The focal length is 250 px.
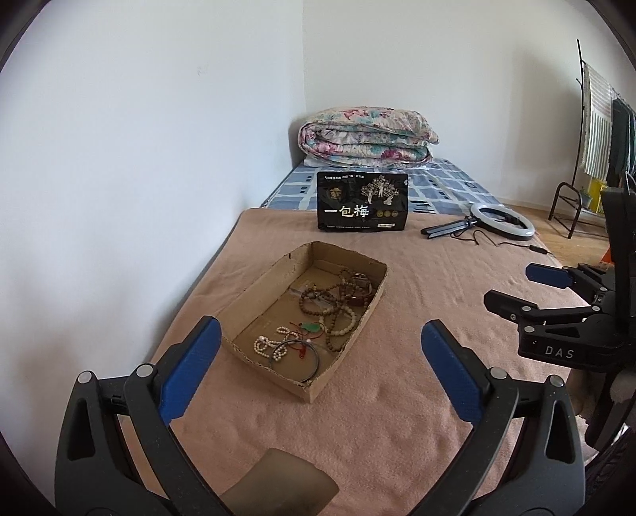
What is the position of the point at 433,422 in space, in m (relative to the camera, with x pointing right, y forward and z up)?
(0.145, 0.229, -0.217)

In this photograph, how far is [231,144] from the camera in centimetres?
60.5

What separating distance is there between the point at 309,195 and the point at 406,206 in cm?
40.7

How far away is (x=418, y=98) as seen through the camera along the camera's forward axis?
1.351 meters

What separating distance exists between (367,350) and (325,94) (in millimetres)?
1636

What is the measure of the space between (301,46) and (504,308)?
1773 mm

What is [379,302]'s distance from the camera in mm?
419

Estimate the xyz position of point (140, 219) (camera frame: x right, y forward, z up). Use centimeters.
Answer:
(-29.1, 32.1, 5.2)

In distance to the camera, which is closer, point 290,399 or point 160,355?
point 290,399

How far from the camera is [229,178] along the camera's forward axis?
24.48 inches

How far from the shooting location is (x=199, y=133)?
0.453 meters

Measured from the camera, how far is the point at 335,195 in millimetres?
593

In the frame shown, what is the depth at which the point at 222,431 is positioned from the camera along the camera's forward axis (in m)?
0.230

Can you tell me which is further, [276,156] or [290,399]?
[276,156]

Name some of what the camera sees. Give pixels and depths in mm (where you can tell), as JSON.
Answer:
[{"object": "wooden floor", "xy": [525, 210], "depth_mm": 1520}, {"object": "blue-and-white checked sheet", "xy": [433, 183], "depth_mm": 1027}, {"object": "folded floral quilt", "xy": [366, 135], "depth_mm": 1145}, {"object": "black metal clothes rack", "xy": [581, 119]}]

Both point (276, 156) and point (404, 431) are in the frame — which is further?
point (276, 156)

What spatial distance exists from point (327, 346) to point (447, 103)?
1.786m

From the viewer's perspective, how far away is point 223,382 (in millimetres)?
294
